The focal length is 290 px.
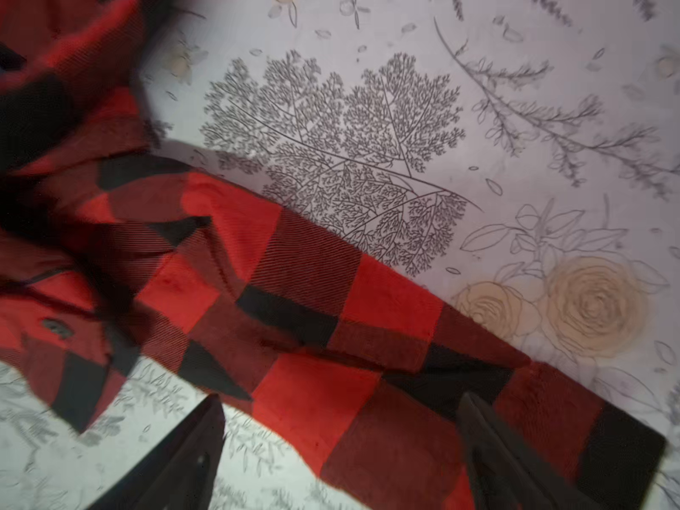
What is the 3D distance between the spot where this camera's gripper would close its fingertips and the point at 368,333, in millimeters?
35

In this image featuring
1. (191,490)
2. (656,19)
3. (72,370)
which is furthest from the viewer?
(72,370)

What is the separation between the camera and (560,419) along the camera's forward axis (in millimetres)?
107

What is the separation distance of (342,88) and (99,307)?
0.141m

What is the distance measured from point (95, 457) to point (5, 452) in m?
0.056

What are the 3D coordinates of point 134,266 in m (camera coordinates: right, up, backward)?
(-0.101, -0.005, -0.142)

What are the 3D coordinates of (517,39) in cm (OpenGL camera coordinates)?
(7.4, 8.5, -11.7)

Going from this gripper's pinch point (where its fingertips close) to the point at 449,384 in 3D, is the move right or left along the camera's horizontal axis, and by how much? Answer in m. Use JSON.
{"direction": "right", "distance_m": 0.045}

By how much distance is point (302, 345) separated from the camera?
125 millimetres

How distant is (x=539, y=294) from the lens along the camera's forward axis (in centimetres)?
11.9

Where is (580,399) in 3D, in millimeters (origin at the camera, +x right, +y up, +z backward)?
(91, -51, -108)

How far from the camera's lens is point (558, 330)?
4.64 inches

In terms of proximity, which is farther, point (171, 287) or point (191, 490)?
point (171, 287)

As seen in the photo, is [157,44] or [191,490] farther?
[157,44]

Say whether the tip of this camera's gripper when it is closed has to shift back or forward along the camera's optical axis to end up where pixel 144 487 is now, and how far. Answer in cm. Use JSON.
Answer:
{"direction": "back", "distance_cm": 3.4}

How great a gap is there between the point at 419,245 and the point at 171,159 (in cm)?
11.8

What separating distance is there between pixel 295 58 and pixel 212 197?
0.241ft

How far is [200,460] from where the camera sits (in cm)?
8.2

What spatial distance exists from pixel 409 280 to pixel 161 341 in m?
0.120

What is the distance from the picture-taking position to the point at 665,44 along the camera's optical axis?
11.0cm

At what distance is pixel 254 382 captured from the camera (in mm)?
124

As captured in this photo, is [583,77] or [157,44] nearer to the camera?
[583,77]

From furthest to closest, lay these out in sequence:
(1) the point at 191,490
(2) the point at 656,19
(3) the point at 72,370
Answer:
(3) the point at 72,370, (2) the point at 656,19, (1) the point at 191,490

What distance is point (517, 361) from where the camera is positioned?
11.9cm

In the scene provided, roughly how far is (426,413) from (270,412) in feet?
0.211

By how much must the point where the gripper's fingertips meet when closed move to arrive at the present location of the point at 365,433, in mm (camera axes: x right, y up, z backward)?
(10, -16, -16)

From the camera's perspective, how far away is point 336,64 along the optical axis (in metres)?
0.129
